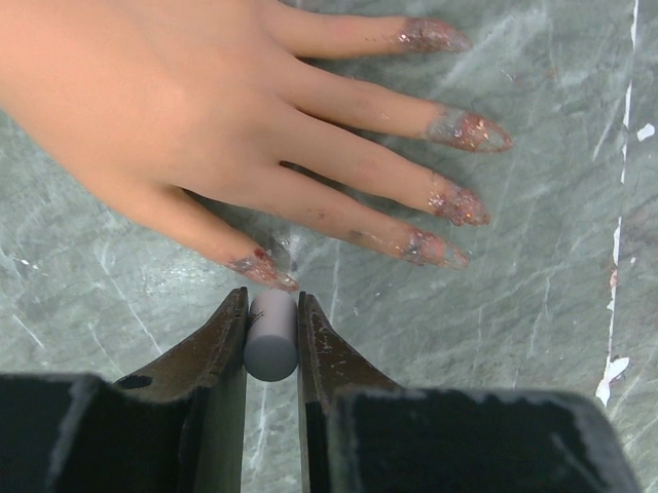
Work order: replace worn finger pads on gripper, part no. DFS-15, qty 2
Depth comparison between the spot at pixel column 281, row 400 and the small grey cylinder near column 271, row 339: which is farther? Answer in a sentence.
I'd go with the spot at pixel column 281, row 400.
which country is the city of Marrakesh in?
Morocco
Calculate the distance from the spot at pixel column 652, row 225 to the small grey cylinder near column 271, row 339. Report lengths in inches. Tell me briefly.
~7.5 in
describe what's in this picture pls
A dark two-jaw gripper holds a small grey cylinder near a spread-out, artificial-looking hand with worn, reddish fingertips on a scratched grey-green surface.
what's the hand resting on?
a scuffed grey-green surface
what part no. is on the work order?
DFS-15
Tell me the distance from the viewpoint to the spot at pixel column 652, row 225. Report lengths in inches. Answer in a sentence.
I'd estimate 8.4 in.
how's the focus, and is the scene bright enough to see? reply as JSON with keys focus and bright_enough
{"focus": "mostly sharp, softer on the near gripper parts", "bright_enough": true}
